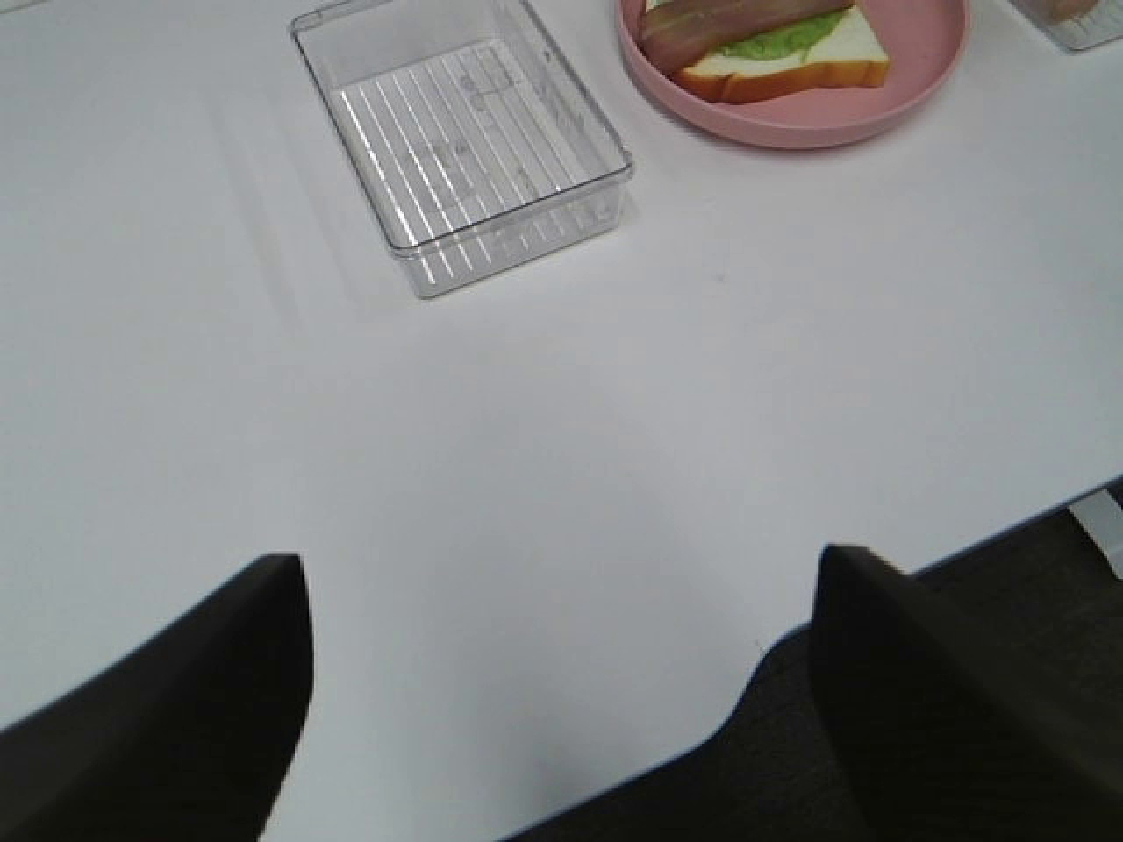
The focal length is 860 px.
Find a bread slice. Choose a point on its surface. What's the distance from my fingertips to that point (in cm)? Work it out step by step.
Where the fingertips would meet: pixel (557, 610), depth ≈ 12.1 cm
Bread slice: pixel (848, 60), depth ≈ 50.8 cm
Ahead = object depth − fingertip depth = 50.8 − 12.1 = 38.7 cm
Right of the fingertips ≈ 16.9 cm
Down from the fingertips ≈ -21.9 cm
Distance = √(ahead² + right² + down²) = √(38.7² + 16.9² + (-21.9)²) = 47.6 cm
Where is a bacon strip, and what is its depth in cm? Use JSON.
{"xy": [679, 30], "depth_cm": 51.2}
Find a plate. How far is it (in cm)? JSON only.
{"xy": [922, 34], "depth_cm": 53.3}
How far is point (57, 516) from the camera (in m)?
0.41
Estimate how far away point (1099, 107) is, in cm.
51.6
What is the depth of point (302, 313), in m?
0.46
